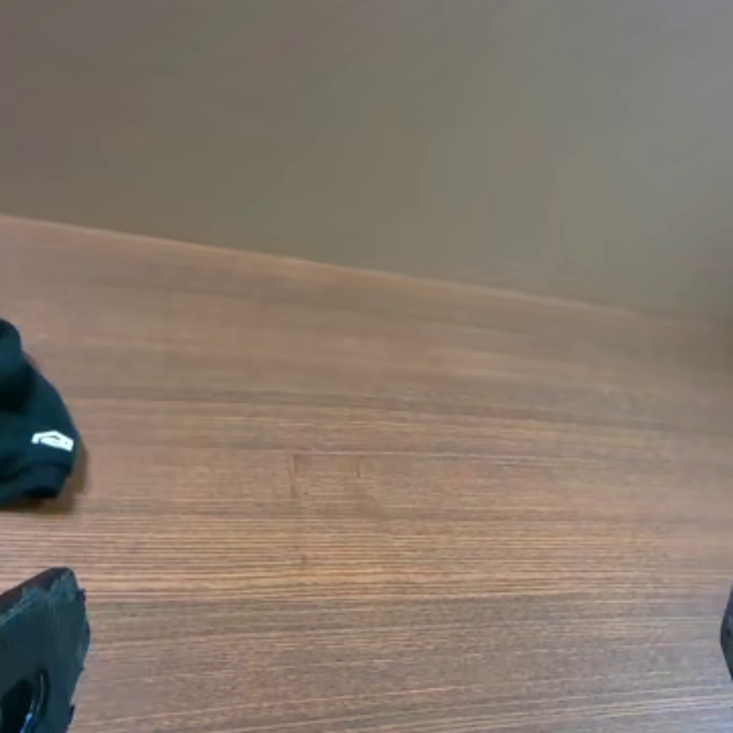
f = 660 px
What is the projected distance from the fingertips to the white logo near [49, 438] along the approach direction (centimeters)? 19.4
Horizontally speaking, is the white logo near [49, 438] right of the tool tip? nope
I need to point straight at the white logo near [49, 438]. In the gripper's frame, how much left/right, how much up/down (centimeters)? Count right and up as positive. -17.1, -9.5
